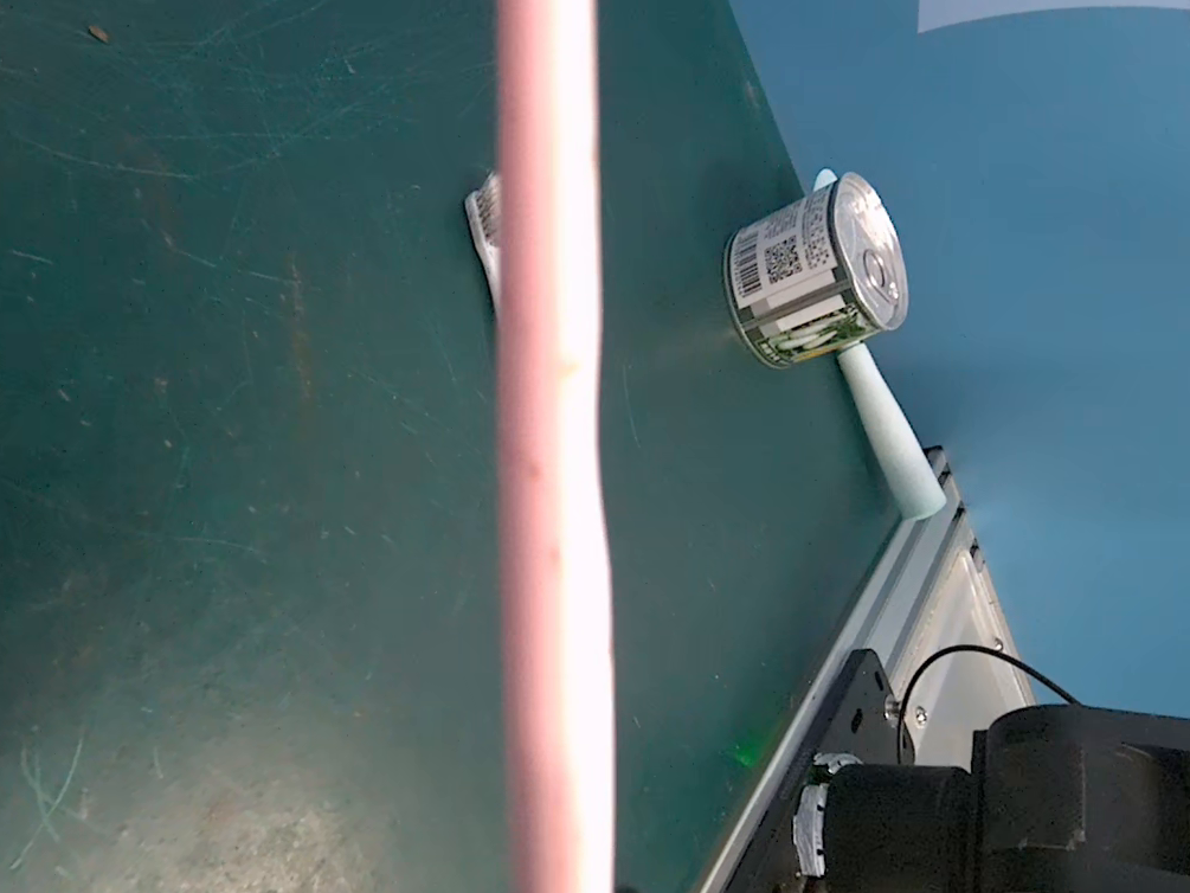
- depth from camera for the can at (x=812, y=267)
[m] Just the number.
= 0.371
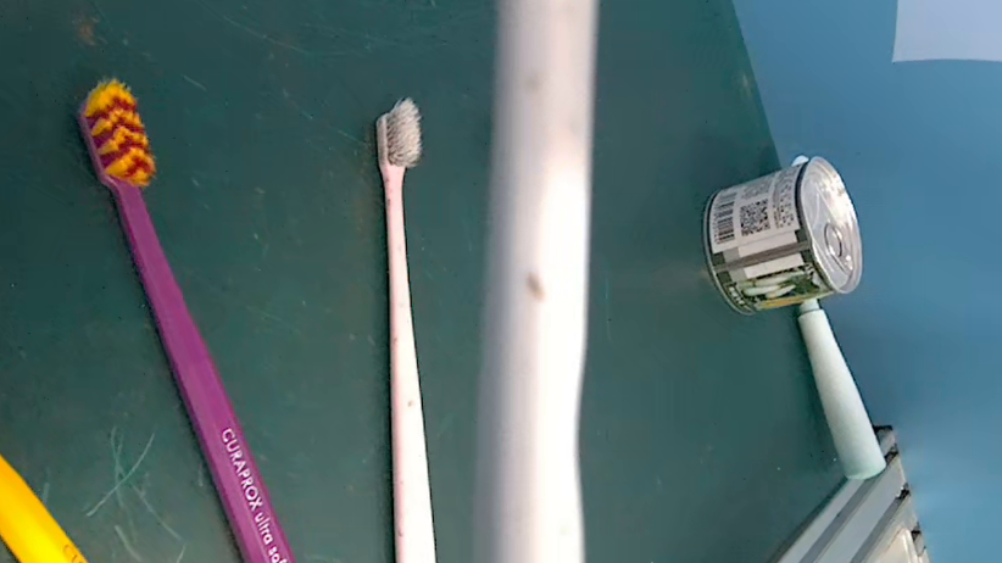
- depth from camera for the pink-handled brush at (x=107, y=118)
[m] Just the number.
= 0.220
